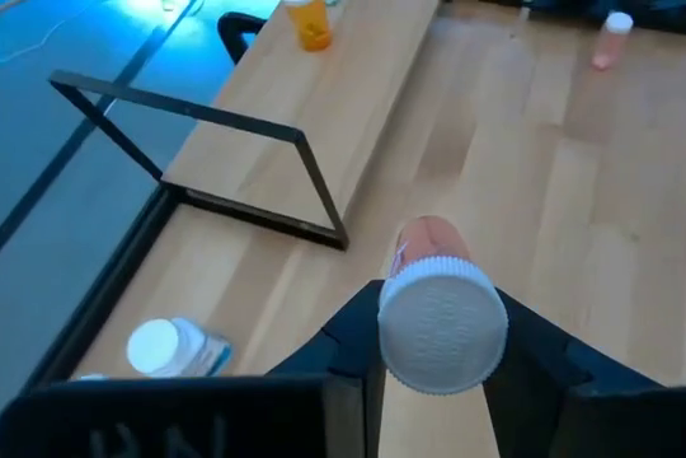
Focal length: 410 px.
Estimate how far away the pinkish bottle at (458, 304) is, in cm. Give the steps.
True size ≈ 2.4 cm
Endpoints: (380, 304), (502, 304)
Size in the image = 502 - 380 = 122 px
Distance = focal length · true size / size in the image = 410 · 2.4 / 122 = 8.1 cm
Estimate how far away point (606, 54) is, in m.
0.488
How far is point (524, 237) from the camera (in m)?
0.414
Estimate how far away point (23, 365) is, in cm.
123.2
